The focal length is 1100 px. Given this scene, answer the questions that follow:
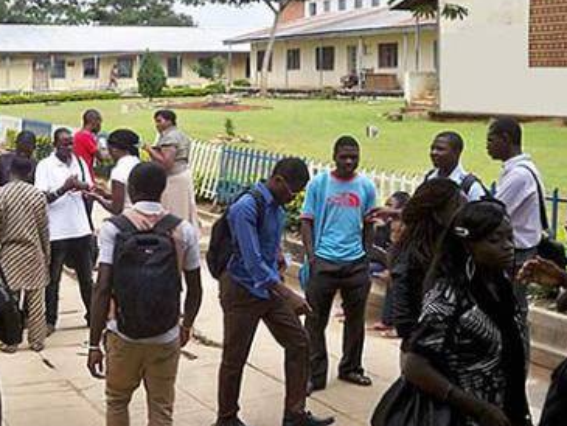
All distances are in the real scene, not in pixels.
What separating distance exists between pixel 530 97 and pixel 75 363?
3.67 meters

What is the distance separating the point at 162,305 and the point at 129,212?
460 millimetres

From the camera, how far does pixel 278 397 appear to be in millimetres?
6894

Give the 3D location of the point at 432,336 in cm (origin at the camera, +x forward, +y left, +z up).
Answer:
(357, -48, -40)

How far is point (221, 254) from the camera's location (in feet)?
19.4

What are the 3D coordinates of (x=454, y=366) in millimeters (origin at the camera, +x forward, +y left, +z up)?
(3594, -548, -492)

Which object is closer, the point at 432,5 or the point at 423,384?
the point at 423,384

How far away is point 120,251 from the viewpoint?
190 inches

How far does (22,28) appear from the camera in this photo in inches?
374

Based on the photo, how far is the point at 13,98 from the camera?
11.0m

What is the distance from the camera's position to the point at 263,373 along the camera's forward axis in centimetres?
744

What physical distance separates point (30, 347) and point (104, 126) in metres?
4.28

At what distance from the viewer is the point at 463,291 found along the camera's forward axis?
3599 millimetres

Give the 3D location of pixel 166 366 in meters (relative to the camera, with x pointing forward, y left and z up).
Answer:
(4.96, 0.53, -0.69)

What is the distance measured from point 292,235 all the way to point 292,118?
3.95ft

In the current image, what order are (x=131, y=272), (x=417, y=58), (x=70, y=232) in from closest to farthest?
(x=131, y=272) → (x=417, y=58) → (x=70, y=232)

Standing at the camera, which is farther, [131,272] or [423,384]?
[131,272]

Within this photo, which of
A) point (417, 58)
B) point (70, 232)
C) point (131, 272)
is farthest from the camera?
point (70, 232)

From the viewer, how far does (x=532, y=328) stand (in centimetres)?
773

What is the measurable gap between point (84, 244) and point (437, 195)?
14.7 ft

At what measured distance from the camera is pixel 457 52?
6339 millimetres

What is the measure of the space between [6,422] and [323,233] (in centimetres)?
226

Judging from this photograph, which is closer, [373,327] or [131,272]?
[131,272]
